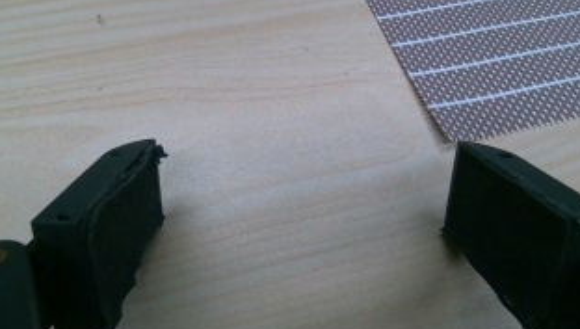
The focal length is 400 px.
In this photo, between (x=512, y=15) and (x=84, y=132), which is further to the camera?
(x=512, y=15)

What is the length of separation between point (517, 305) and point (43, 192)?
0.362ft

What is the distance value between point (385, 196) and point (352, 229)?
0.013 m

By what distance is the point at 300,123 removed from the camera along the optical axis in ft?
0.385

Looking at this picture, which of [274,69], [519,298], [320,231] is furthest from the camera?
[274,69]

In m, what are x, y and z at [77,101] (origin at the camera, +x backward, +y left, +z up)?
(-0.117, 0.064, 0.019)

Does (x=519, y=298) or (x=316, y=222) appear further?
(x=316, y=222)

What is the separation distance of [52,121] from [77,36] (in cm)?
3.4

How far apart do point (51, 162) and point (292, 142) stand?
2.63 inches

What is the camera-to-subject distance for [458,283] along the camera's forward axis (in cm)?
9.9

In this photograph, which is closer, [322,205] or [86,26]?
[322,205]

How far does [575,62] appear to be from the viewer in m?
0.132

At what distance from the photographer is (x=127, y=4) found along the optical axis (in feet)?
0.448

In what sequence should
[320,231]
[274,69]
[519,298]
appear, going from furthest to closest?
[274,69] > [320,231] > [519,298]

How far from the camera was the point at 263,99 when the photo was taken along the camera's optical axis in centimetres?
12.1

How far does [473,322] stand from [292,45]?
93 millimetres

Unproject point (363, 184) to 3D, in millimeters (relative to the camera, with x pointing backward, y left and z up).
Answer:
(-110, -20, -5)

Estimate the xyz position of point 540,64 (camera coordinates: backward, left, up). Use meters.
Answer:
(-0.131, -0.080, 0.032)

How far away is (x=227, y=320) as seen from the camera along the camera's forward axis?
0.093m

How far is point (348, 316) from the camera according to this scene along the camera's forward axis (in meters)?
0.094

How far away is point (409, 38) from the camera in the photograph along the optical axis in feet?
0.441

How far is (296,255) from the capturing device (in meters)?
0.100

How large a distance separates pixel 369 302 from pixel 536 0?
0.408 ft
